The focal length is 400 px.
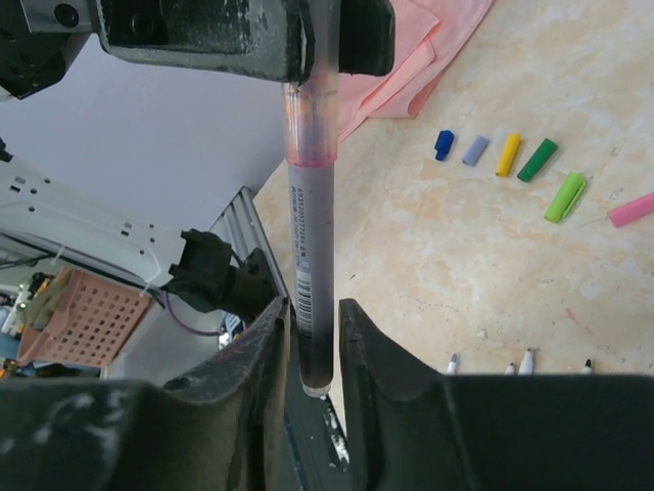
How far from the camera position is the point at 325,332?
123 millimetres

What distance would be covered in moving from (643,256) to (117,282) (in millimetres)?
862

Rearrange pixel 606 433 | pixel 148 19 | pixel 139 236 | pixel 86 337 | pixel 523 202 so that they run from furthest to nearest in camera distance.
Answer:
pixel 86 337
pixel 139 236
pixel 523 202
pixel 148 19
pixel 606 433

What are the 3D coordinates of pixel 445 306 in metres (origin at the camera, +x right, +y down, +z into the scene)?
(0.108, 0.052, 0.365)

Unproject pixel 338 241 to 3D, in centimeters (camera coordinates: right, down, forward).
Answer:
(1.5, -0.9, 51.8)

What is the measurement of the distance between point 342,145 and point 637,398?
60.1cm

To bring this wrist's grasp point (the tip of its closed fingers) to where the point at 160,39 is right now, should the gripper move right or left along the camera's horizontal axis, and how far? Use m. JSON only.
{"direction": "left", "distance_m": 0.044}

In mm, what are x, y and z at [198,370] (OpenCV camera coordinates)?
(-26, 25, 82)

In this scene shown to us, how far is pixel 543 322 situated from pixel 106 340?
89.7cm

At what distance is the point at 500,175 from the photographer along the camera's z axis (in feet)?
1.228

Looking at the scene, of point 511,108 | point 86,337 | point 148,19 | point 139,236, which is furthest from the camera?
point 86,337

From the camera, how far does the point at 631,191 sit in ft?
0.956

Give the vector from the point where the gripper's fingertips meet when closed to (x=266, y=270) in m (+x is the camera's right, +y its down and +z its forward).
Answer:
(-0.088, 0.013, 0.458)

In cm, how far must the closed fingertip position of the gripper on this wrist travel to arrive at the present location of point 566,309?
23.0

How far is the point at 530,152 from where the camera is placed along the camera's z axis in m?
0.366

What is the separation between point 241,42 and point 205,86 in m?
0.683

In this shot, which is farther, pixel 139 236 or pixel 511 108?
pixel 139 236

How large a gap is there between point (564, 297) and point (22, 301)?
145.5 cm

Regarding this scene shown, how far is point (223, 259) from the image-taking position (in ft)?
1.703

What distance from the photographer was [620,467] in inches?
1.18

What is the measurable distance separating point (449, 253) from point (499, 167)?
0.304 feet

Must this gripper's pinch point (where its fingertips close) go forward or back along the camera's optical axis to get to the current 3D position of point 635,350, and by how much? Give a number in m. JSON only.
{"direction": "forward", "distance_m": 0.103}

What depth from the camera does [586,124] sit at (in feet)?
1.109

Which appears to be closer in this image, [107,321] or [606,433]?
[606,433]

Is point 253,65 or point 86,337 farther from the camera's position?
point 86,337

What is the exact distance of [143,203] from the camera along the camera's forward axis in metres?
0.775

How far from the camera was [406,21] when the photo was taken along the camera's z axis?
613 millimetres
